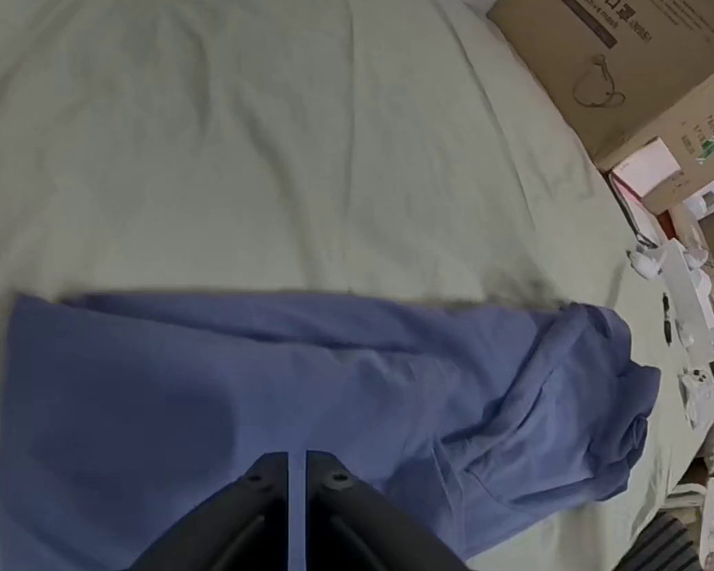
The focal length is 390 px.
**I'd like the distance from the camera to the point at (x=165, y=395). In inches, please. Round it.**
6 inches

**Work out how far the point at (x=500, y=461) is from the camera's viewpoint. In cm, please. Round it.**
22 centimetres

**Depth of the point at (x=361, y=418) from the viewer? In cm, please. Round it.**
19 centimetres

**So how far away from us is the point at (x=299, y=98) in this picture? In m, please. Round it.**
0.28 metres

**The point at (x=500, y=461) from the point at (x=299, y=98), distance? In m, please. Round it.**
0.29 metres

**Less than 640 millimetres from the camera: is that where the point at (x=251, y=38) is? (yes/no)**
Yes

